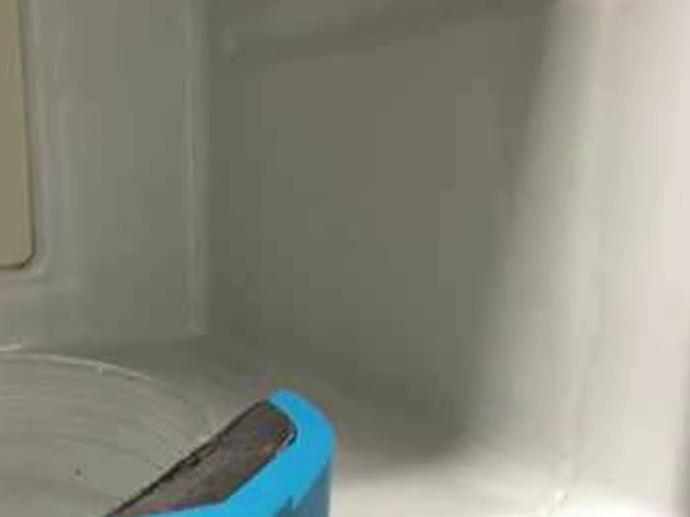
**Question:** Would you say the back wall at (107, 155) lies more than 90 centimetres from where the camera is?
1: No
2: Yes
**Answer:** 1

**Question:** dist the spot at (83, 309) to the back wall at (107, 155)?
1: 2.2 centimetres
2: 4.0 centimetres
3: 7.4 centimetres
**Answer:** 3

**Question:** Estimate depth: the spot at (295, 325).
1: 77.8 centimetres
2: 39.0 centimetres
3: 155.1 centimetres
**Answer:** 2

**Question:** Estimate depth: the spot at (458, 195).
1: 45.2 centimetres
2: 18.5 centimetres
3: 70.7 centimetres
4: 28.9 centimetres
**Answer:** 4

